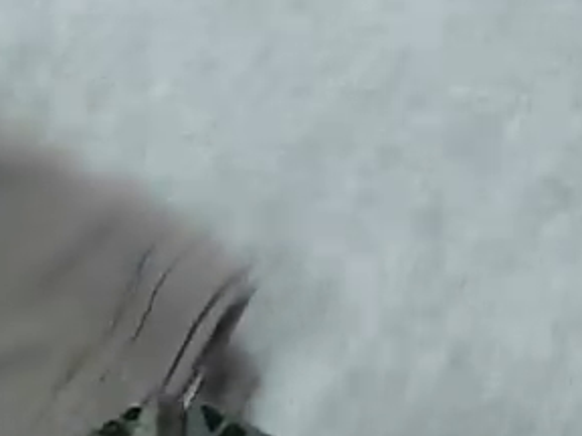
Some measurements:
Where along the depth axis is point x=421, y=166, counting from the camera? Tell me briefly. Its depth is about 22.1 cm.
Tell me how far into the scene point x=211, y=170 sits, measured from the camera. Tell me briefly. Depth: 21.3 cm.
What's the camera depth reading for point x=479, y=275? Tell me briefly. Point x=479, y=275 sits about 21.9 cm away.
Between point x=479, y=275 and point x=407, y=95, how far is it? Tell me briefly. Straight line: 4.6 cm.
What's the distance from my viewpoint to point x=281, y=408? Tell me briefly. The depth is 20.5 cm.
